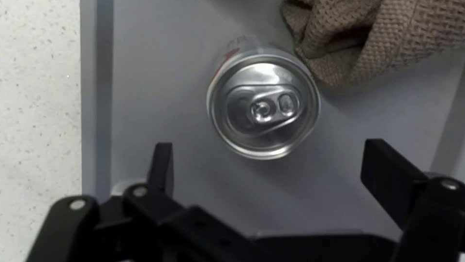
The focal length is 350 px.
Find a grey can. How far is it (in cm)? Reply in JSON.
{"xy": [263, 99], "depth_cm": 17.2}
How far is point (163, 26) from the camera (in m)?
0.267
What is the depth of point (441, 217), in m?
0.090
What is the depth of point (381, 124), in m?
0.284
